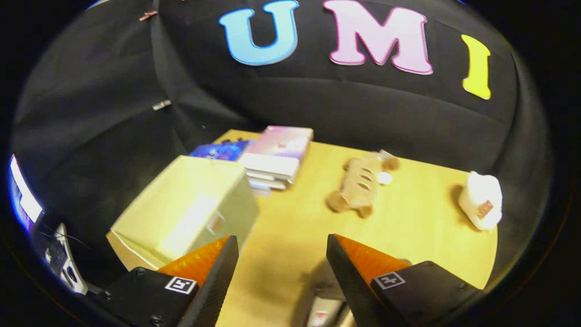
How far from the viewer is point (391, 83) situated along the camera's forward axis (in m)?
0.51

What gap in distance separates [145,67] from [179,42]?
26.3cm

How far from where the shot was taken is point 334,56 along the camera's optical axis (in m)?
0.52

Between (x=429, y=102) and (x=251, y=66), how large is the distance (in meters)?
0.70

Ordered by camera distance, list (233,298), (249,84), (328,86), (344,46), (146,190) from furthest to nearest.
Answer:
(249,84) > (328,86) > (344,46) > (146,190) > (233,298)

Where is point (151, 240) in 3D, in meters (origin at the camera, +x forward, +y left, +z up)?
(0.325, 0.340, -0.220)

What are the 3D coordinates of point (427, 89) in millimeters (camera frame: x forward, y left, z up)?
(458, -470, 286)

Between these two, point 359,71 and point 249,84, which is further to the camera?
point 249,84

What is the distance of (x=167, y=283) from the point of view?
55 millimetres

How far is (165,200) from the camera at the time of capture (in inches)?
14.58

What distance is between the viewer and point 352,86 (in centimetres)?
57.0

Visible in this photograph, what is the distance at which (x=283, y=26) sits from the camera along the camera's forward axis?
48.6cm

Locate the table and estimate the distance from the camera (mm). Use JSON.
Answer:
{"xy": [425, 224], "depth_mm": 352}

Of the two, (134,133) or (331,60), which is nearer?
(331,60)

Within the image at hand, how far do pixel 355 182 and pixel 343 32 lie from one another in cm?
54.1

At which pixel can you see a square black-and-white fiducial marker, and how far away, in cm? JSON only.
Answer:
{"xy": [181, 284], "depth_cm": 5.8}

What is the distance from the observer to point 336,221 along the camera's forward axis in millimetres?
405

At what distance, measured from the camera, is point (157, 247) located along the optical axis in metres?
0.34

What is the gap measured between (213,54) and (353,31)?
1.976 feet
